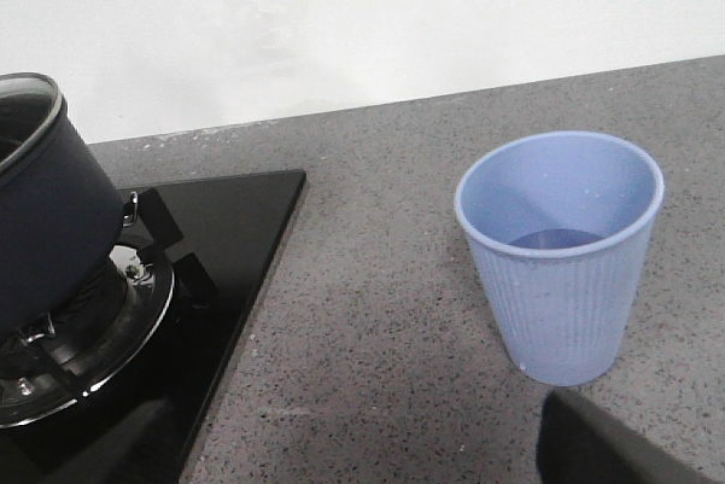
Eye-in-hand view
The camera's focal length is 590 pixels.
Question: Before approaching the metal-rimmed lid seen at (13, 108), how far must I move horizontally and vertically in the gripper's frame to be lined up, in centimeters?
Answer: Left 20.9 centimeters, then up 4.0 centimeters.

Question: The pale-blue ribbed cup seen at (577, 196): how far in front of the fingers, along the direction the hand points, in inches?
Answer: About 7.0 inches.

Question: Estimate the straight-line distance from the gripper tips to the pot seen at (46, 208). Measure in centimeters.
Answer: About 27.5 centimeters.

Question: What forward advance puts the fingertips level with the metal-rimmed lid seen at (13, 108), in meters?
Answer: About 0.283 meters.

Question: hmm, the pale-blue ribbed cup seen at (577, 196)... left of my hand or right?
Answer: Right.

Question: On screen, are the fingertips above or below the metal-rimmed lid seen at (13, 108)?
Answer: Below.

